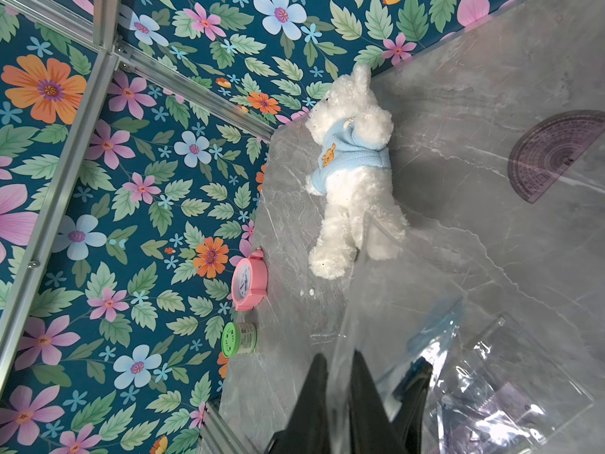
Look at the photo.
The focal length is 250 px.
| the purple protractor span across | 55 mm |
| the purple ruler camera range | 250 mm |
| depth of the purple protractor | 266 mm |
